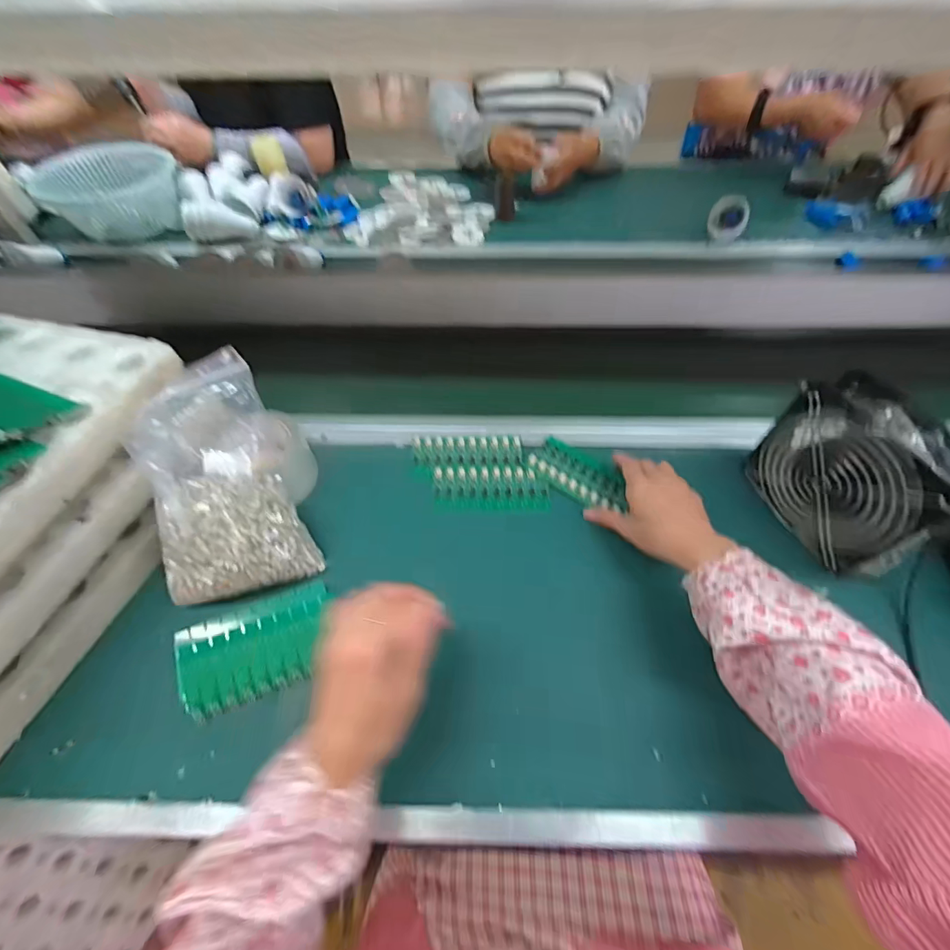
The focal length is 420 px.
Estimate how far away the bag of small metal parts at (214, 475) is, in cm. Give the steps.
Endpoints: (201, 359), (263, 590)
Physical span ≈ 22.7 cm
Span in the image = √((263 - 201)² + (590 - 359)²) = 239 px
Depth = focal length · physical span / span in the image = 420 · 22.7 / 239 = 39.9 cm
